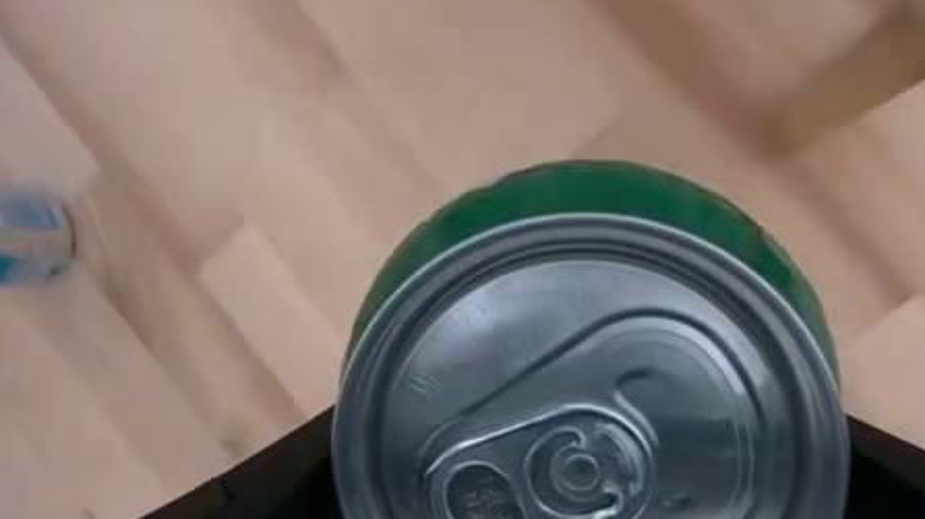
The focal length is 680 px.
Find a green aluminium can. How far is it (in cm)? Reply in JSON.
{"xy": [592, 424], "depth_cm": 8.2}
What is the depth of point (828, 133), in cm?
30.4
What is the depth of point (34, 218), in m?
0.344
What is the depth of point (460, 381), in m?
0.082
